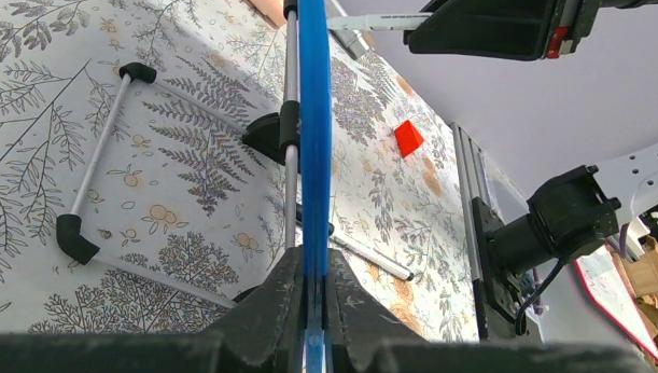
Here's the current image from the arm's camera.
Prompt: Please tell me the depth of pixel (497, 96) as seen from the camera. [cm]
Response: I'd say 81.0 cm.

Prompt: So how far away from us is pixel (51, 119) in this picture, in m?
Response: Close to 0.249 m.

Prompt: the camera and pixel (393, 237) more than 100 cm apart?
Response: no

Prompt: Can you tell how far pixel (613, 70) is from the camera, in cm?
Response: Pixel (613, 70) sits about 76.0 cm away.

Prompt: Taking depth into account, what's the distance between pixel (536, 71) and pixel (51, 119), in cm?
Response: Roughly 74.0 cm.

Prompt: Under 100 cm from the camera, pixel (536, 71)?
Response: yes

